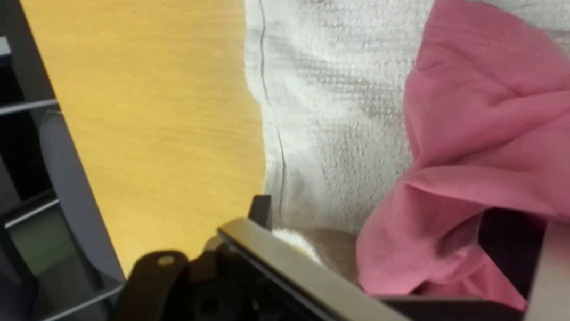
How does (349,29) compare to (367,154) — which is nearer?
(349,29)

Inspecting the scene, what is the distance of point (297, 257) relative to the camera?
102 mm

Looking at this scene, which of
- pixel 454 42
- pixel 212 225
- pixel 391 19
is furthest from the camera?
pixel 212 225

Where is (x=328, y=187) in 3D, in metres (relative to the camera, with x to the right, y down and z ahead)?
(0.030, 0.019, 0.269)

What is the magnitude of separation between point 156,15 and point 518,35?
0.778 feet

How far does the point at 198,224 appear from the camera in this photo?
369mm

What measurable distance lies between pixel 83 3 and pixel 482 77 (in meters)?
0.316

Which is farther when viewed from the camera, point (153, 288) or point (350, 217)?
point (350, 217)

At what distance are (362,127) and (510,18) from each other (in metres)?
0.097

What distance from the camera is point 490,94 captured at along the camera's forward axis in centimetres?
15.2

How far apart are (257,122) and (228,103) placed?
28mm

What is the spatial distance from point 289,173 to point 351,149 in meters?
0.056

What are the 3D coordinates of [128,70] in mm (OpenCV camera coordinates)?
(-132, -76, 335)

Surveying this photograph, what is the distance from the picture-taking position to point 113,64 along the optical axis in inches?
13.49

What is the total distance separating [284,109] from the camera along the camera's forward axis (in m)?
0.260

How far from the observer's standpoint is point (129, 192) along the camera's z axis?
1.372ft

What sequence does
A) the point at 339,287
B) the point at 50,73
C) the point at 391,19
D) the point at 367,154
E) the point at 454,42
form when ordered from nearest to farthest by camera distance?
the point at 339,287 → the point at 454,42 → the point at 391,19 → the point at 367,154 → the point at 50,73

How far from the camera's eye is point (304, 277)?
9.4 cm

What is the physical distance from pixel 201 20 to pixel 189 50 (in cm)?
2.7

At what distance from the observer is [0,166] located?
2.595m

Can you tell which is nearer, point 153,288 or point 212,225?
point 153,288

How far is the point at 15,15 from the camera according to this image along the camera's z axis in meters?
1.980

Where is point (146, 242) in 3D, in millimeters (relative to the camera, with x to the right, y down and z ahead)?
(-151, 90, 437)
